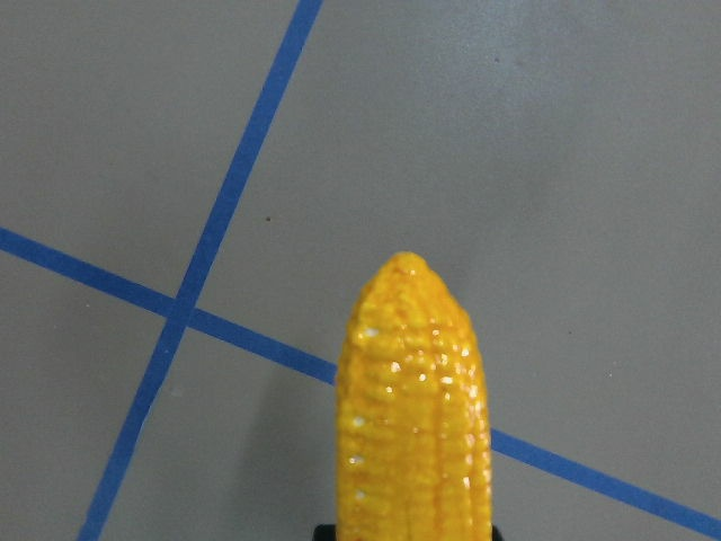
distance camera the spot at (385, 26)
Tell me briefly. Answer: Depth: 240 mm.
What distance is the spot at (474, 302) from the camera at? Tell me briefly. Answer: About 252 mm.
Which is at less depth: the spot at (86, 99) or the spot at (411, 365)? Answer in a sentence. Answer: Pretty sure it's the spot at (411, 365).
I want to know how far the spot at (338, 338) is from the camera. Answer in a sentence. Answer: The spot at (338, 338) sits about 252 mm away.
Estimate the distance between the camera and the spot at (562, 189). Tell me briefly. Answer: Around 249 mm.
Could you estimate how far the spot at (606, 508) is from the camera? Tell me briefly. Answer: 263 mm, roughly.
